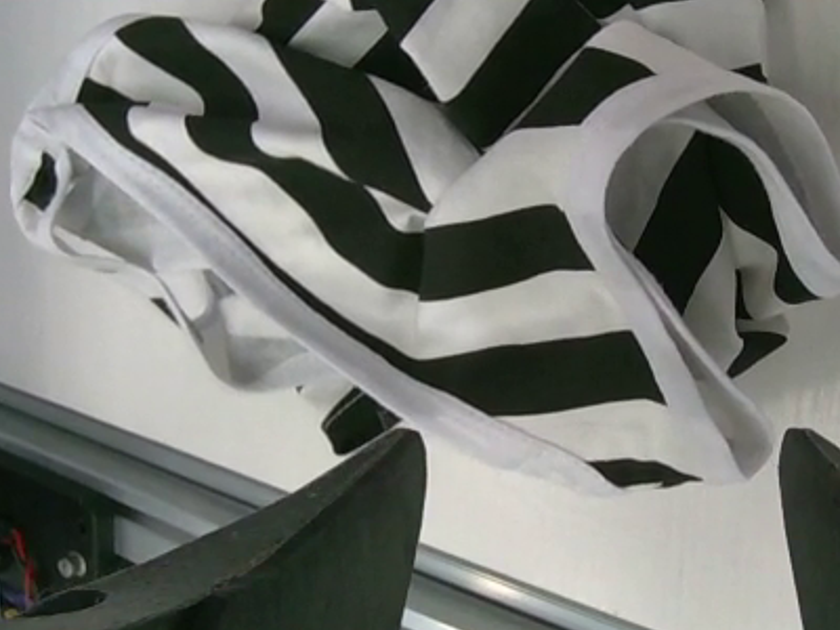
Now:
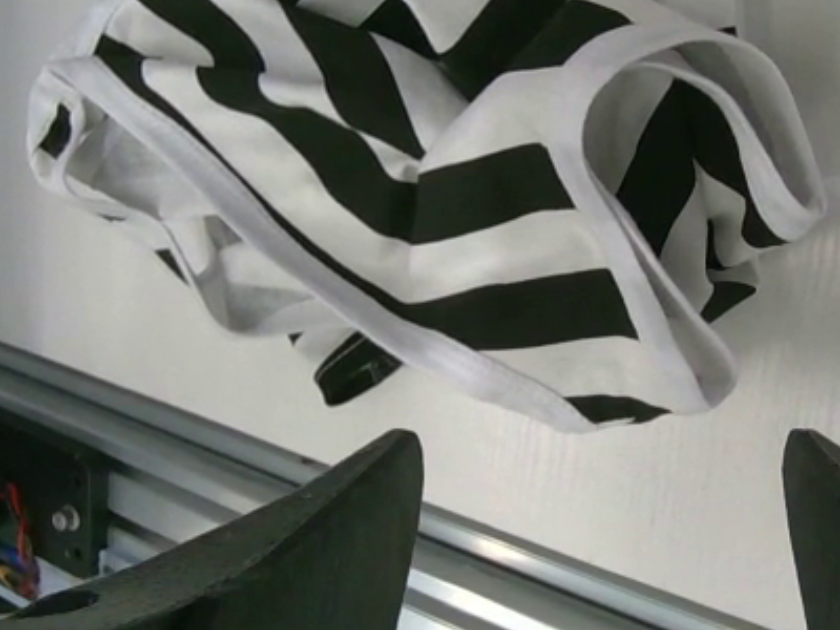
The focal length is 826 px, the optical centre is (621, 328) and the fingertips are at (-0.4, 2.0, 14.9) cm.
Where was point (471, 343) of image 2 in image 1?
[486, 408]
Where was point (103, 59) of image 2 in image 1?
[87, 107]
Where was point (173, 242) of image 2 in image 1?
[167, 293]
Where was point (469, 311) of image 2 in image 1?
[483, 373]
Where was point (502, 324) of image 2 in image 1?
[519, 387]
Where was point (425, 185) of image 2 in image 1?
[432, 241]
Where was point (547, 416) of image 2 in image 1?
[568, 480]
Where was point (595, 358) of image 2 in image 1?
[619, 421]
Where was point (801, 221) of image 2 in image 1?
[838, 279]
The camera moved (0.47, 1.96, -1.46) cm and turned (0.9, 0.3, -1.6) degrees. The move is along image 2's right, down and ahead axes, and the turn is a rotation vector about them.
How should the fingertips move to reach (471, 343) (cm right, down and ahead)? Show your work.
Match in image 1: (486, 408)
Lens distortion: small
Corrected for the turn = (486, 408) rotated by (-0.9, -0.3, 1.6) degrees = (479, 417)
Parallax in y = 417 - 343 = 74 px
Pixels from centre = 417 - 328 = 89 px
Depth = (focal length * move down - pixels from centre * move ahead) / parallax = (826 * 1.96 - 89 * (-1.46)) / 74 = (1618.96 - (-129.94)) / 74 = 1748.9 / 74 = 23.6 cm
Right of the camera = (x - centre x) * depth / focal length = (471 - 621) * 23.6 / 826 = -4.3 cm
Down from the camera = (y - centre y) * depth / focal length = (343 - 328) * 23.6 / 826 = 0.4 cm
Offset = (right, down, depth) - fingertips = (-4.3, 0.4, 23.6) - (-0.4, 2.0, 14.9) = (-3.9, -1.6, 8.7) cm
Between the fingers? no
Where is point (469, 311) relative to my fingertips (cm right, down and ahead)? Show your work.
Match in image 1: (483, 373)
Lens distortion: small
Corrected for the turn = (483, 373) rotated by (-0.9, -0.3, 1.6) degrees = (477, 382)
Parallax in y = 382 - 311 = 71 px
Pixels from centre = 382 - 328 = 54 px
Depth = (focal length * move down - pixels from centre * move ahead) / parallax = (826 * 1.96 - 54 * (-1.46)) / 71 = (1618.96 - (-78.84)) / 71 = 1697.8 / 71 = 23.9 cm
Right of the camera = (x - centre x) * depth / focal length = (469 - 621) * 23.9 / 826 = -4.4 cm
Down from the camera = (y - centre y) * depth / focal length = (311 - 328) * 23.9 / 826 = -0.5 cm
Offset = (right, down, depth) - fingertips = (-4.4, -0.5, 23.9) - (-0.4, 2.0, 14.9) = (-4.0, -2.5, 9.0) cm
Between the fingers? no
